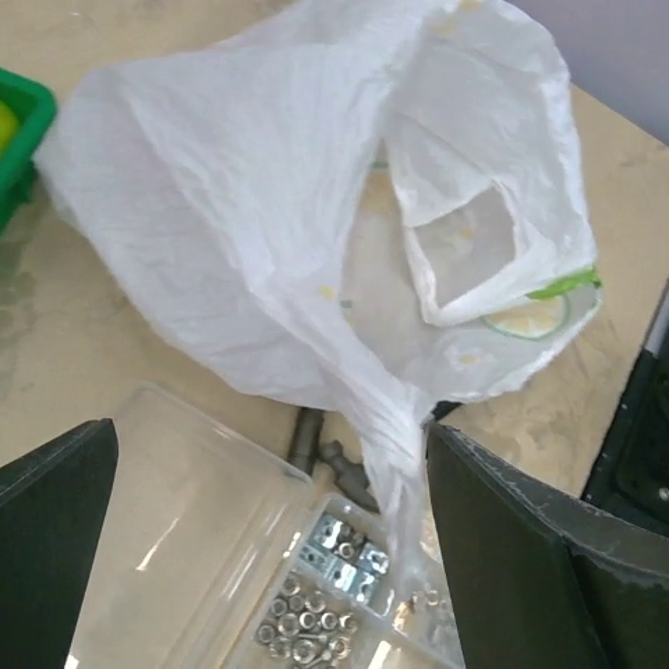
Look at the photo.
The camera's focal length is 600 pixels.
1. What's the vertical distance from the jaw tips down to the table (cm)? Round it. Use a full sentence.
The fingertips are 25 cm off the table.
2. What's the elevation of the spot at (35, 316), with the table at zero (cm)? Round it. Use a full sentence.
Relative to the table, the height of the spot at (35, 316) is 0 cm.
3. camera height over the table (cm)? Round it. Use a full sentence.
The lens's height over the table is 39 cm.
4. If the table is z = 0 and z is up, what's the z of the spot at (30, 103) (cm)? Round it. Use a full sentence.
Relative to the table, the height of the spot at (30, 103) is 6 cm.
